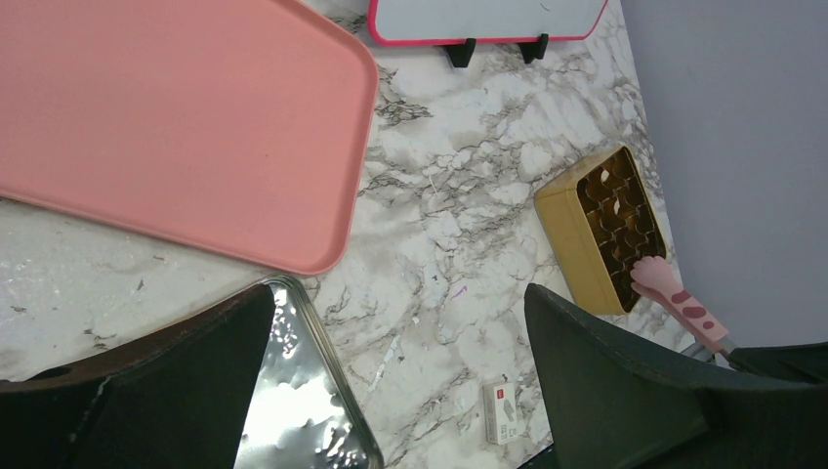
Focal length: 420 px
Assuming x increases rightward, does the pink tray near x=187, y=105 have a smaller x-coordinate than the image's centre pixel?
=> yes
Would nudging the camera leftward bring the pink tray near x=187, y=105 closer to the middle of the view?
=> yes
